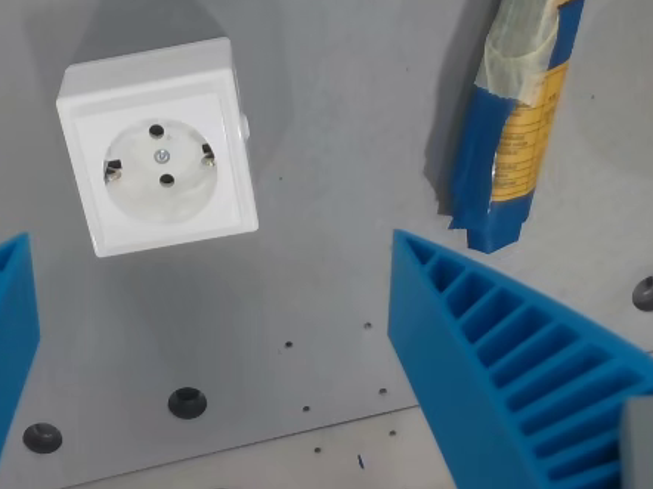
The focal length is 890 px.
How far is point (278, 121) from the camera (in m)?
0.357
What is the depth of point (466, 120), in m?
0.340
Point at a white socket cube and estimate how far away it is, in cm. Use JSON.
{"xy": [160, 152], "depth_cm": 32.8}
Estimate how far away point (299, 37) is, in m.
0.343
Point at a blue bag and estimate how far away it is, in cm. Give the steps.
Pixel: (531, 79)
Edges: (487, 41), (566, 70)
Apparent size = sqrt((566 - 487)**2 + (70 - 41)**2) = 84 px
Real size ~ 3.0 cm
Depth = focal length * real size / apparent size = 890 * 3.0 / 84 = 31.8 cm
